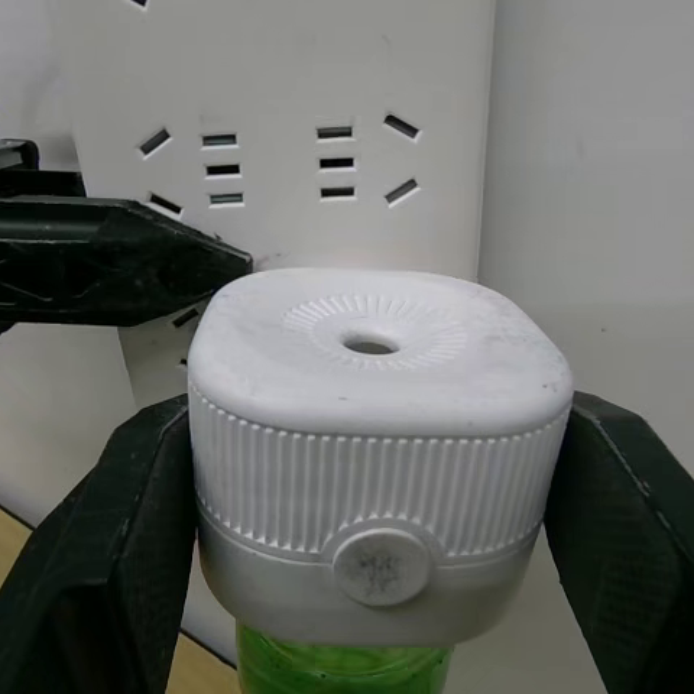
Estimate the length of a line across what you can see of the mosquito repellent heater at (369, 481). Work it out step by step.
Real size ~ 5.0 cm
Opposite edges: (194, 481), (550, 481)
Size in the image = 550 - 194 = 356 px
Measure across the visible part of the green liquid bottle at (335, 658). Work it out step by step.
Real size ~ 3.8 cm
Opposite edges: (239, 658), (450, 658)
Size in the image = 450 - 239 = 211 px
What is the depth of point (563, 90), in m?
0.123
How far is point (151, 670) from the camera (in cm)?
6.6
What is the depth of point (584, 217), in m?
0.132
